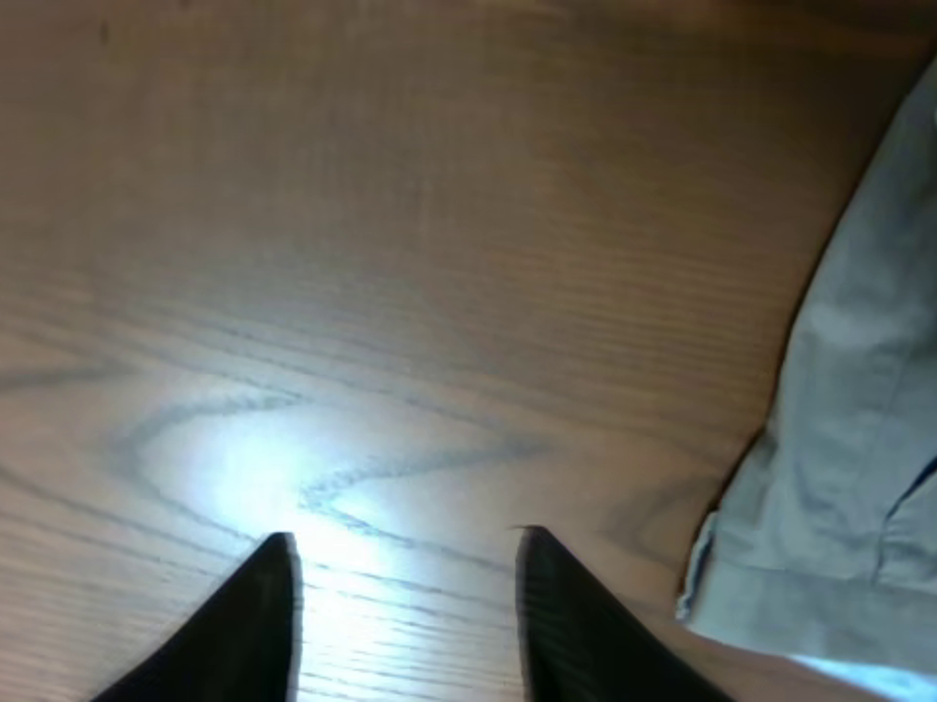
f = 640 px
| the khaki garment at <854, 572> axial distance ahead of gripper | 5.4 inches. |
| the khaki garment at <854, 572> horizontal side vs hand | Right. |
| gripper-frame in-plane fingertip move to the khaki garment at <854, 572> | Right: 7.6 inches / down: 5.1 inches. |
